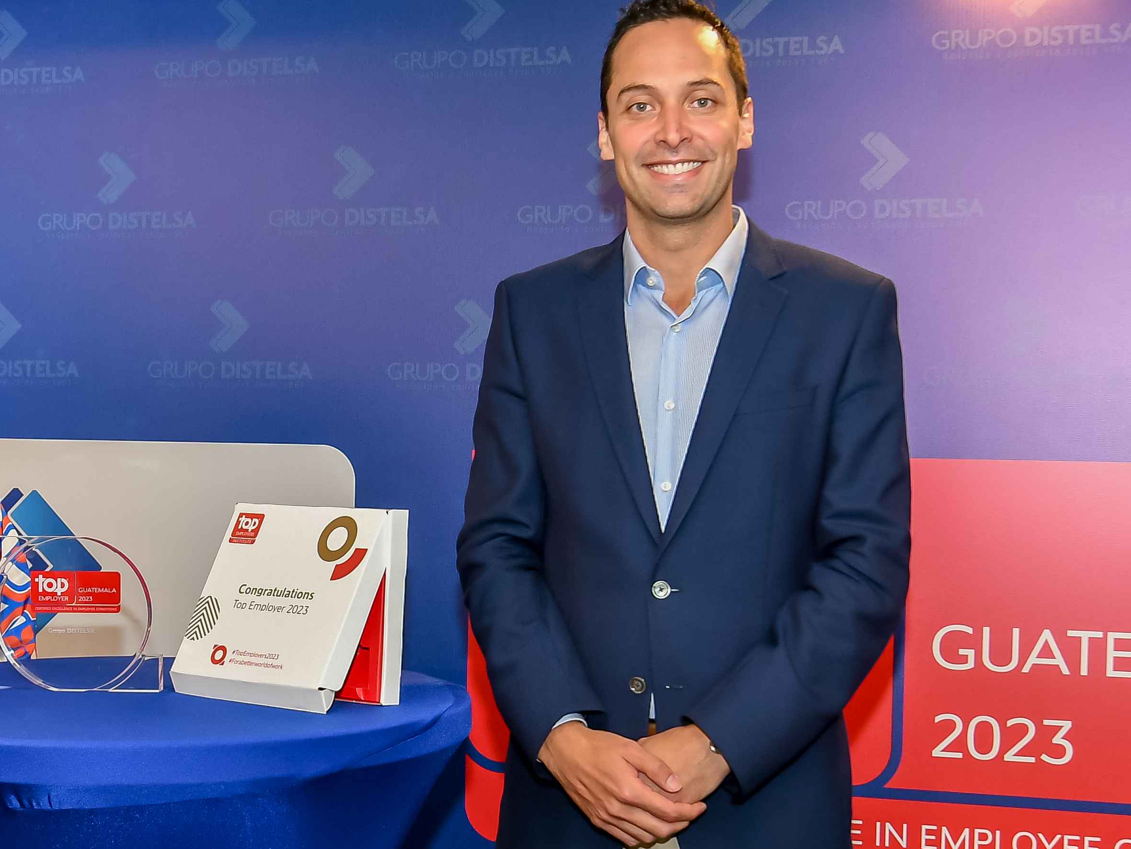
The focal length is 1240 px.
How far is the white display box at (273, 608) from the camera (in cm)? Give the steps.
Edges: (174, 659), (401, 659)
Real size ≈ 27.7 cm
Apparent size = 401 - 174 = 227 px
Depth = focal length × real size / apparent size = 1240 × 27.7 / 227 = 151.3 cm
